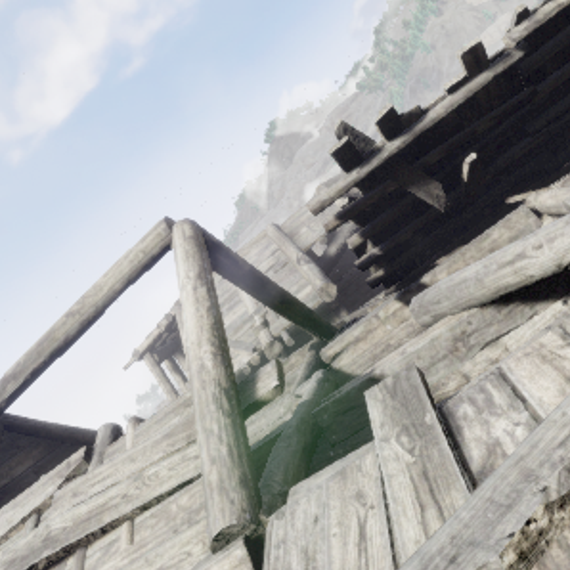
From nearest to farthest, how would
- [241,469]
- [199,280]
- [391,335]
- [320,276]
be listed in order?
1. [241,469]
2. [199,280]
3. [391,335]
4. [320,276]

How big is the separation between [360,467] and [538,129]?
8245 millimetres

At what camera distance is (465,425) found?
4.31 metres

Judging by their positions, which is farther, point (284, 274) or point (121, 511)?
point (284, 274)

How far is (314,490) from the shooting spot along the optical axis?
16.3 ft

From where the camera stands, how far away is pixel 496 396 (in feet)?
14.3

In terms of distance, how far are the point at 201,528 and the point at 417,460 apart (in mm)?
2218

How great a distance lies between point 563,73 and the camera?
10.0 metres

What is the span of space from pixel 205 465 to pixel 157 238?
4.39 metres

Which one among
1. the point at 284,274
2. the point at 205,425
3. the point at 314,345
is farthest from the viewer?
the point at 284,274

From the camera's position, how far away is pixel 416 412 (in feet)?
15.3

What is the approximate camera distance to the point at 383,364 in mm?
7286

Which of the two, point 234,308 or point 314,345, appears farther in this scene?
point 234,308

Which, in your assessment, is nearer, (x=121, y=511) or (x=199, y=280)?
(x=121, y=511)

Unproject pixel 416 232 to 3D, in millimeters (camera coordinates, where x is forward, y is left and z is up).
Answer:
(11586, -2370, 1051)

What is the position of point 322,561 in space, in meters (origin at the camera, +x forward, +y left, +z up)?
(4.18, -0.20, -1.63)

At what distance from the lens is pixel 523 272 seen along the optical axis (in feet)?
19.6

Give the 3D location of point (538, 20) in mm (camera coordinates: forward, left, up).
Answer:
(8846, -3720, 3923)

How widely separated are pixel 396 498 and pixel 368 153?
261 inches

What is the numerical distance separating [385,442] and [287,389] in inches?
275

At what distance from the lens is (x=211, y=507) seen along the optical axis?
524 centimetres

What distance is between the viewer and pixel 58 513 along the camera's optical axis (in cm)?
678

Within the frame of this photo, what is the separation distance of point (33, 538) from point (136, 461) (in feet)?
4.19
